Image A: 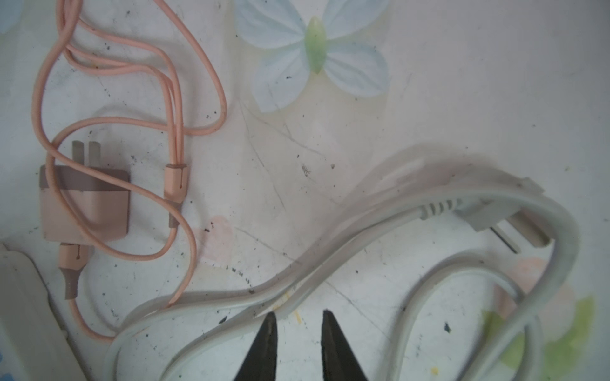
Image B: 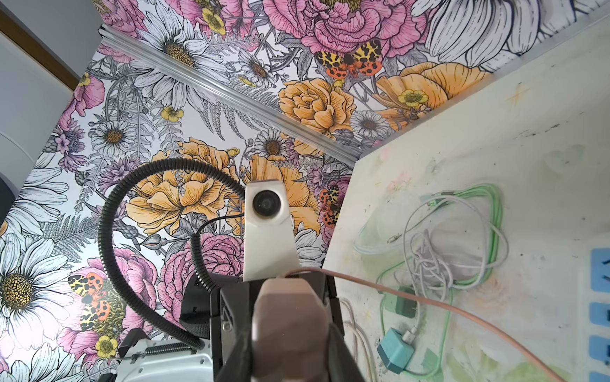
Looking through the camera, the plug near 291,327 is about 7.6 centimeters away.
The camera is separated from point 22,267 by 60.7 centimeters.
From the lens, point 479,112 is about 43.4 centimeters away.
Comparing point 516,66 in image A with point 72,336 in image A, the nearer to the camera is point 516,66 in image A.
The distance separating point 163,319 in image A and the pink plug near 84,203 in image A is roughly 8.8 centimeters.
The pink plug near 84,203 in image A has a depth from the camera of 13.1 centimeters.
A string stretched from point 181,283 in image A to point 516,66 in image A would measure 24.4 centimeters.
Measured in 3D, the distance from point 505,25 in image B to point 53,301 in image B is 119.0 centimeters.
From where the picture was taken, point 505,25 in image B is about 39.9 centimeters away.
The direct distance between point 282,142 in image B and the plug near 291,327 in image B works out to 83.9 centimeters.
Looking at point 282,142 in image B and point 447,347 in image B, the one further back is point 282,142 in image B.
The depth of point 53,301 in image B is 61.6 centimeters.
